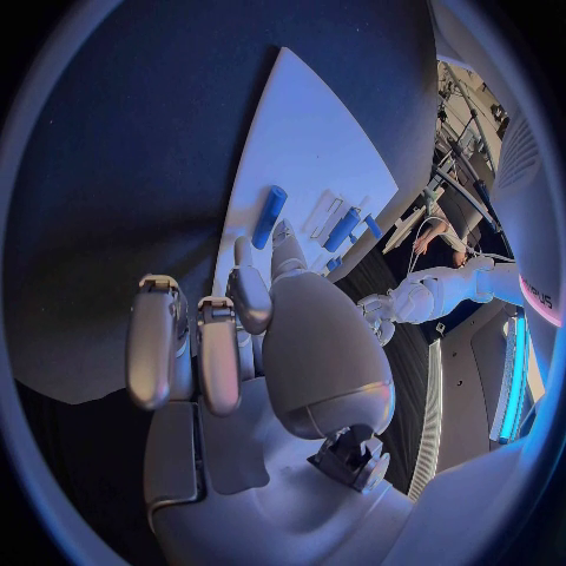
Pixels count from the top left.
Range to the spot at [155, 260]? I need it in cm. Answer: 10.4 centimetres
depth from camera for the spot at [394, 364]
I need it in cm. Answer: 132.4 centimetres
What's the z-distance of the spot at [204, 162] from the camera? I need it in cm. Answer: 7.9 centimetres
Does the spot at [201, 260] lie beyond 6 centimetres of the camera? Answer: yep
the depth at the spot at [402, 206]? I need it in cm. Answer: 46.0 centimetres
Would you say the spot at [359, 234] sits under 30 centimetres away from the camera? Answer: nope
